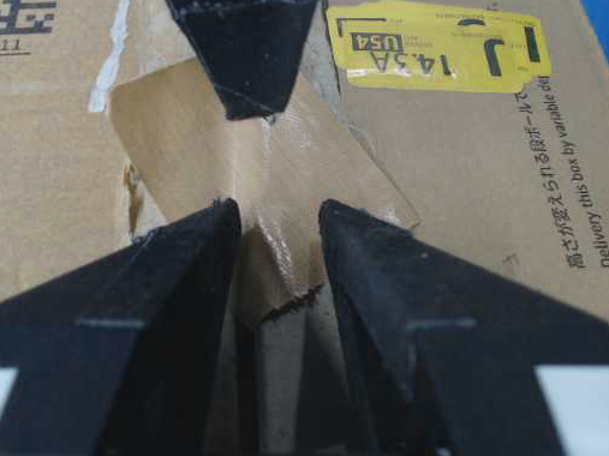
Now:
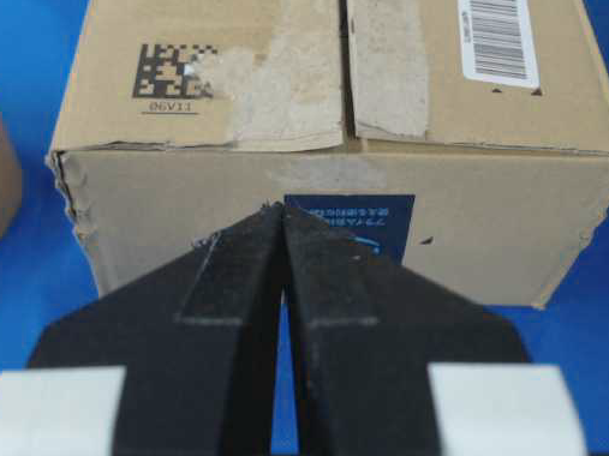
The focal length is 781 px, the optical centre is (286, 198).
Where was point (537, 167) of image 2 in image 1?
out of view
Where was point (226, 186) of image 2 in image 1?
out of view
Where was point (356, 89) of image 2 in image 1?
out of view
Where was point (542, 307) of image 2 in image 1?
out of view
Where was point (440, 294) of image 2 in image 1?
on the gripper
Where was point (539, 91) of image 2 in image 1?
out of view
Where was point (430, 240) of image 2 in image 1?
out of view
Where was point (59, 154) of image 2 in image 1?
out of view
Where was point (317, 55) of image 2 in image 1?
out of view
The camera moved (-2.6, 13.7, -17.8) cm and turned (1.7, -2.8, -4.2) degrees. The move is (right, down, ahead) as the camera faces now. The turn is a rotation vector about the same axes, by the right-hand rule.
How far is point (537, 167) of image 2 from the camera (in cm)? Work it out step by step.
Match in image 1: out of view, so can't triangulate
Depth: about 27.8 cm
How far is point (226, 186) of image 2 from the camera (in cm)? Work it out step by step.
Match in image 1: out of view, so can't triangulate
Depth: about 28.4 cm
